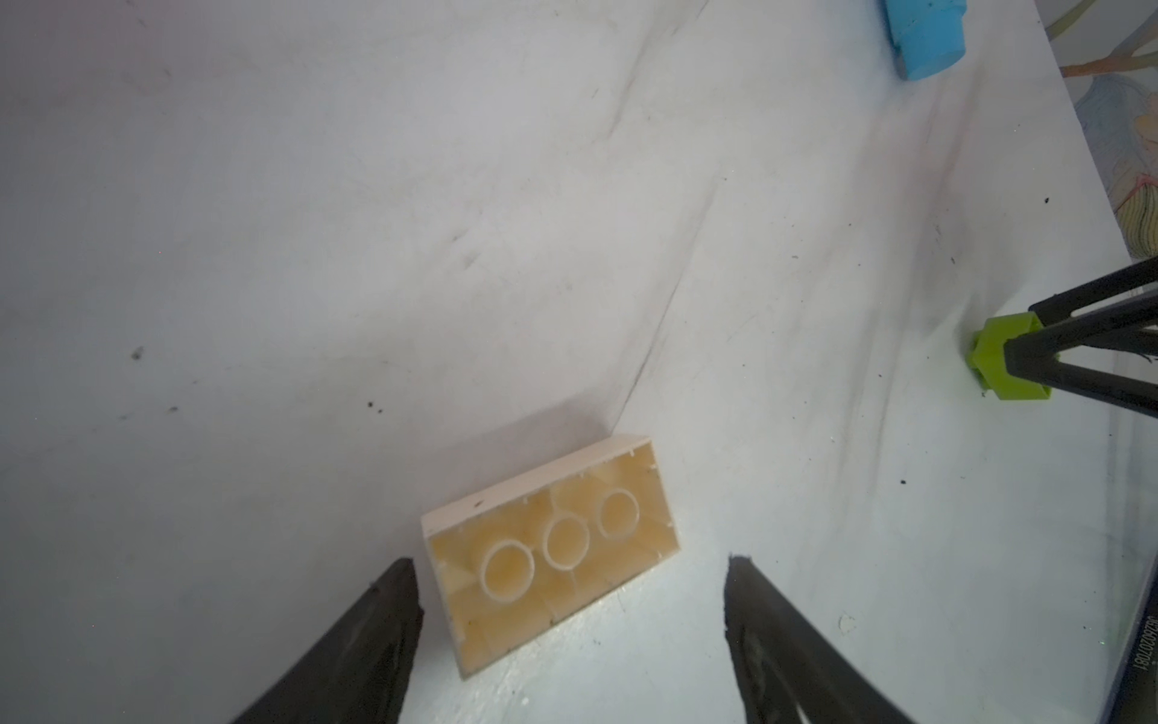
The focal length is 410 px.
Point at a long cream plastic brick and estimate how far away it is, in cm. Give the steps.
Position in the image: (544, 541)
Edge pixels: (441, 596), (666, 501)
Size in the image = √((666 − 441)² + (596 − 501)²) = 244 px
Real size ≈ 6.1 cm
Depth = focal length × real size ÷ size in the image = 410 × 6.1 ÷ 244 = 10.2 cm
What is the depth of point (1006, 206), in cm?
26.8
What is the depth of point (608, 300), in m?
0.14
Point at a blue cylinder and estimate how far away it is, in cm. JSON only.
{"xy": [926, 28], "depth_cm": 21.7}
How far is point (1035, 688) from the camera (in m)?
0.21
